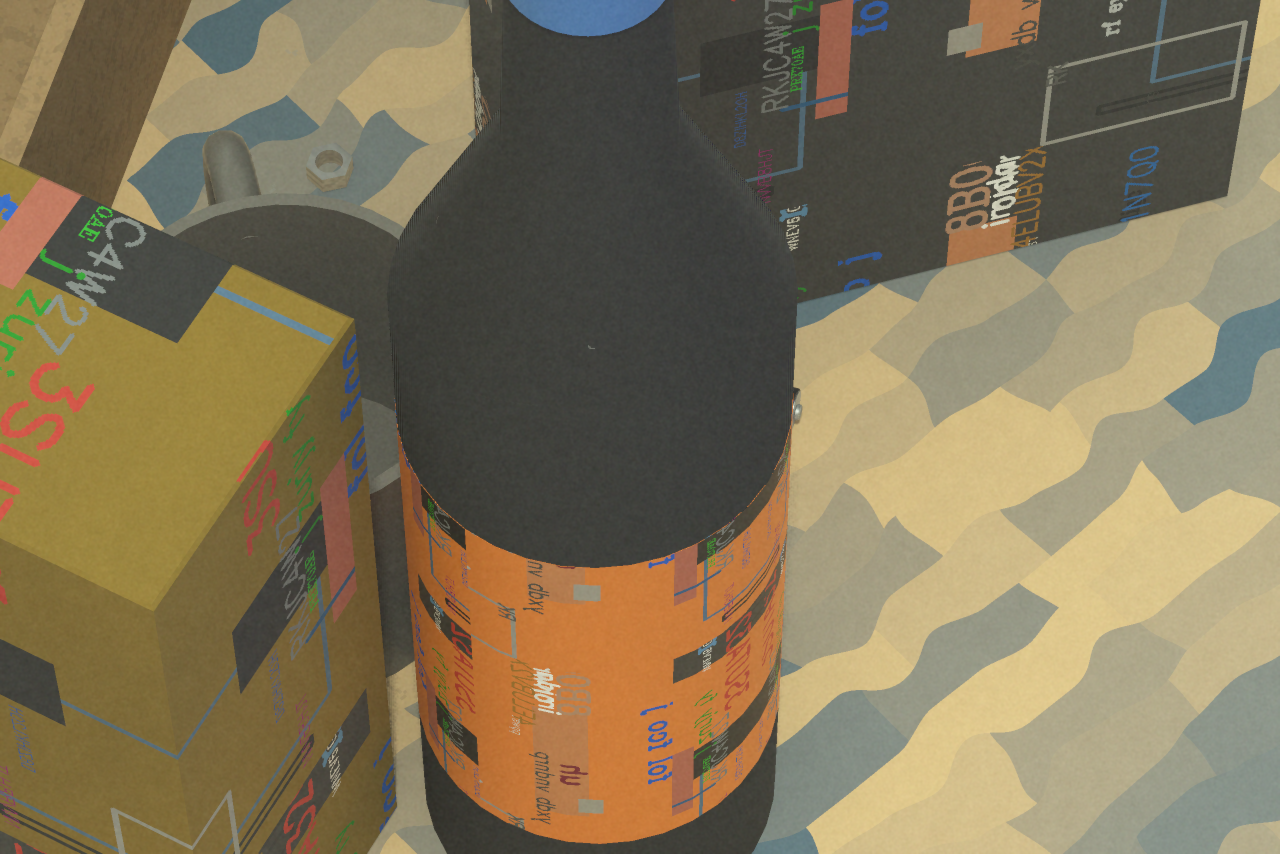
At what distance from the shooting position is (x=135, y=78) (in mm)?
1156

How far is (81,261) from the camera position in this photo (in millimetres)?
920

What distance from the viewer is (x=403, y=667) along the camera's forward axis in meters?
1.093

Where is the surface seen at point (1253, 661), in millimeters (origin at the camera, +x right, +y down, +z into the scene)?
(135, 51, 1094)

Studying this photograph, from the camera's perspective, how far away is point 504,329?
89.0 cm

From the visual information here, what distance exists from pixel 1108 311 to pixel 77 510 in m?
0.330

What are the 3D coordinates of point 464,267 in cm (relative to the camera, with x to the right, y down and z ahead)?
(-3.1, -2.9, 89.2)

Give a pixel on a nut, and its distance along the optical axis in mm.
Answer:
(329, 156), 1164 mm

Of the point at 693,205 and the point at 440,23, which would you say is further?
the point at 440,23

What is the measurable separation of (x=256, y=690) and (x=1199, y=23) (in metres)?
0.281

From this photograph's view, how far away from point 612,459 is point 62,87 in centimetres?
24.3

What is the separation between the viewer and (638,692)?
973 millimetres

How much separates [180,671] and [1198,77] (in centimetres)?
31.9

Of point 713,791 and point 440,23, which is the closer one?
point 713,791

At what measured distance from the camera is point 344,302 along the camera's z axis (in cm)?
109.5

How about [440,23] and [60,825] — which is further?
[440,23]

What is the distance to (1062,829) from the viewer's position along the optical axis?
1.071 meters

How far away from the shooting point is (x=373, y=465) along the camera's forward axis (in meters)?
1.116
